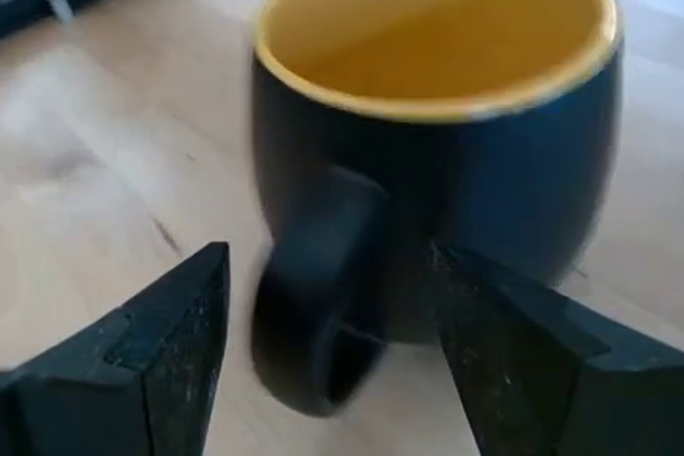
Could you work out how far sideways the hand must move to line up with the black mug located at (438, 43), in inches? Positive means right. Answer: 1.7
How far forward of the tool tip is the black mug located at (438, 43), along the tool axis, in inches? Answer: 3.5
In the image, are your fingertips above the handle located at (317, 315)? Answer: yes
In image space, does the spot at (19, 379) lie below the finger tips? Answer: yes
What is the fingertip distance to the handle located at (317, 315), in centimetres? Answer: 1.2
